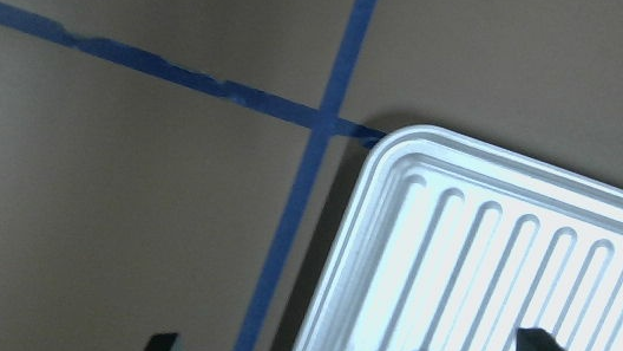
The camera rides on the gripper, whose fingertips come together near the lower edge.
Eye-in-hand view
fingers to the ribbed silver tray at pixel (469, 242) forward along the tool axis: 11.0 cm.
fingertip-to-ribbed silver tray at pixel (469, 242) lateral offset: 6.9 cm to the right.
